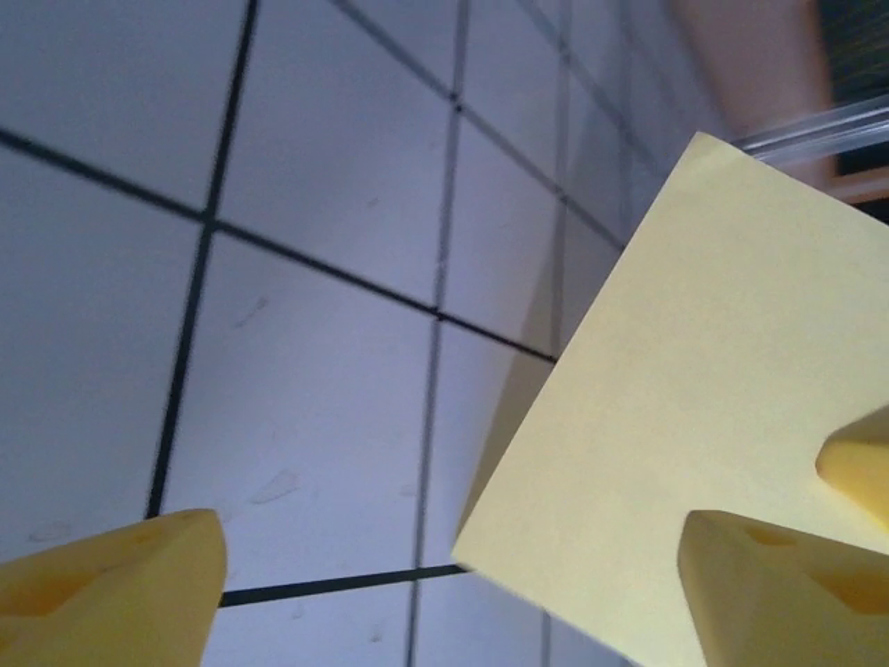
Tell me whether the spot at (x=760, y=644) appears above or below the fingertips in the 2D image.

below

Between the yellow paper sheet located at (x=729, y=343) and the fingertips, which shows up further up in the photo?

the yellow paper sheet located at (x=729, y=343)

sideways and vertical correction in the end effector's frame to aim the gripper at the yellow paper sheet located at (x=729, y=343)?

4.6 in to the right, 1.2 in down

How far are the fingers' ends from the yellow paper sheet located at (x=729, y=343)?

7.0 in

